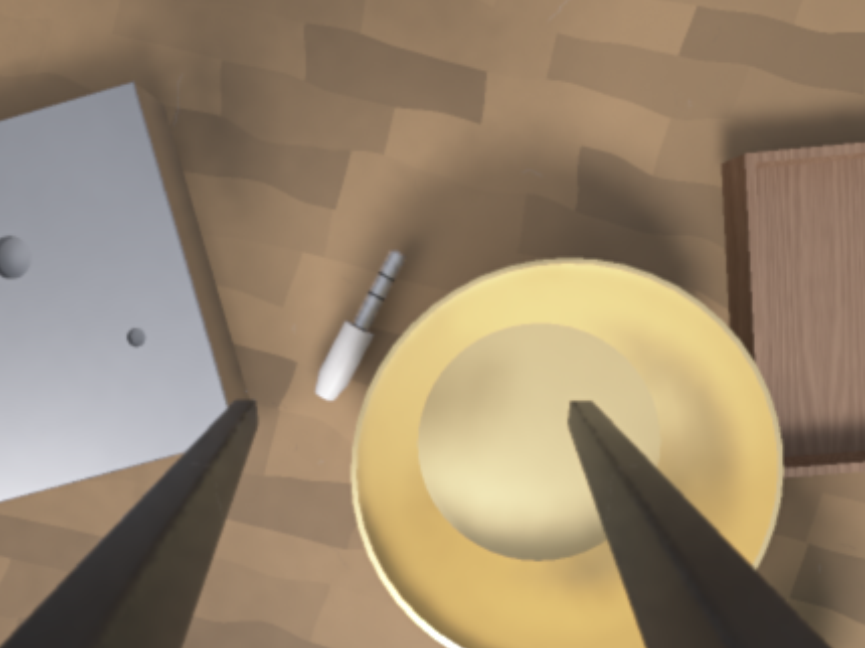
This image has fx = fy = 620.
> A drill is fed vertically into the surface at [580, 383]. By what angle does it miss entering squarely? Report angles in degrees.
0°.
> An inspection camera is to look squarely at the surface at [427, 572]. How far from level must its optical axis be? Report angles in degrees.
27°.
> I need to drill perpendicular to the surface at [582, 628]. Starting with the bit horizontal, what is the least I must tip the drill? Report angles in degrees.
24°.
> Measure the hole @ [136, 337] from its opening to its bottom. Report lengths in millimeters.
3 mm.
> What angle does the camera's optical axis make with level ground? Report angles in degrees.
87°.
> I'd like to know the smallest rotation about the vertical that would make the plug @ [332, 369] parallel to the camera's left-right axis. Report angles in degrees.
62°.
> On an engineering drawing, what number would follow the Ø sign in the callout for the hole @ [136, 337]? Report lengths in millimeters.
6 mm.
